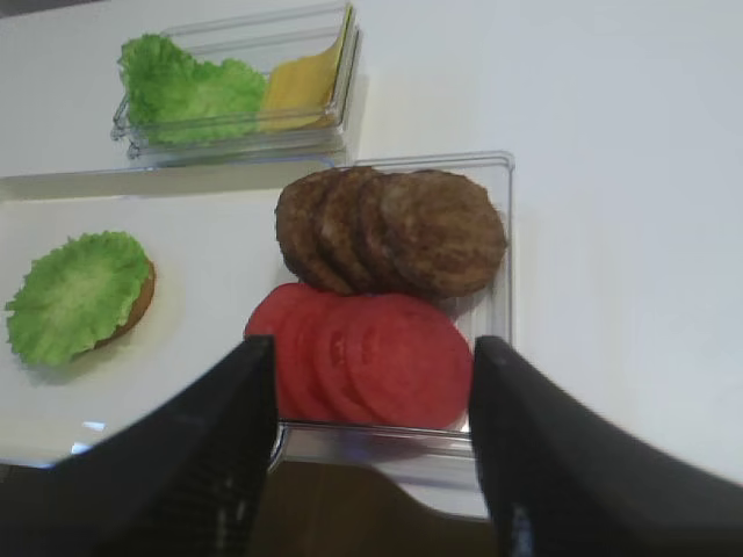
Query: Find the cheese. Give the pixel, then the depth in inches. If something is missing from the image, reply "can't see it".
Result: (304, 79), 19 inches
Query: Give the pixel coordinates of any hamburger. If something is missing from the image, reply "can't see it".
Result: (80, 296)
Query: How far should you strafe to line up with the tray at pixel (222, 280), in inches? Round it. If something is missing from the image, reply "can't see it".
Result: 5 inches to the left
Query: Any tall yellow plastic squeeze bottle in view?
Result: no
